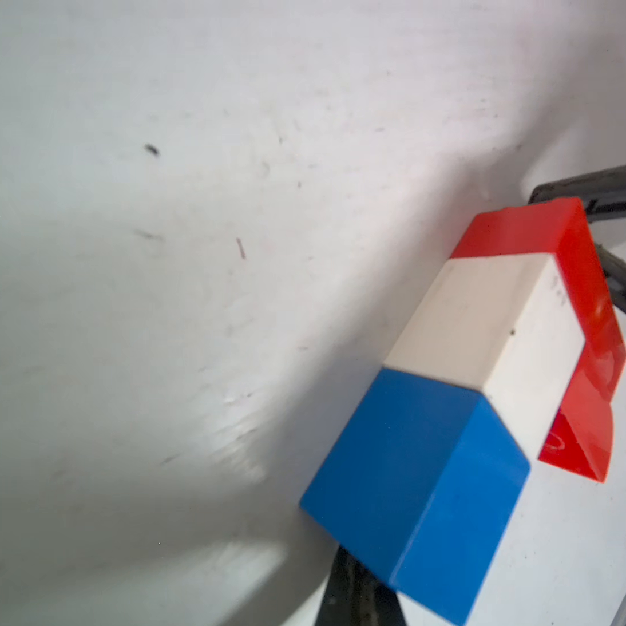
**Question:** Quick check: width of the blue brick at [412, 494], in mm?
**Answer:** The blue brick at [412, 494]: about 43 mm.

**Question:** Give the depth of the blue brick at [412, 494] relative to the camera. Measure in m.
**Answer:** I'd estimate 0.078 m.

